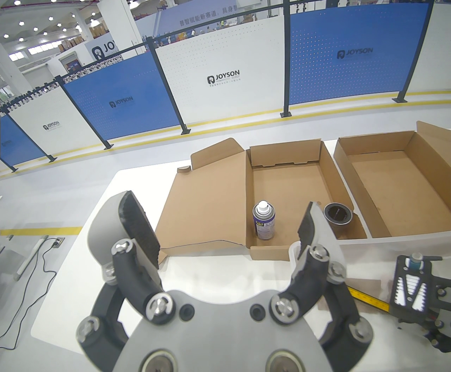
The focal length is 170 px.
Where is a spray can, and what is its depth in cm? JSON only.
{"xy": [263, 224], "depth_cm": 33.4}
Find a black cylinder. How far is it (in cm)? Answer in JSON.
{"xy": [338, 216], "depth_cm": 33.0}
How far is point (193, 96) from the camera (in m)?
2.224
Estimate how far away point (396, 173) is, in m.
0.421
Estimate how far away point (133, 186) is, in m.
0.633
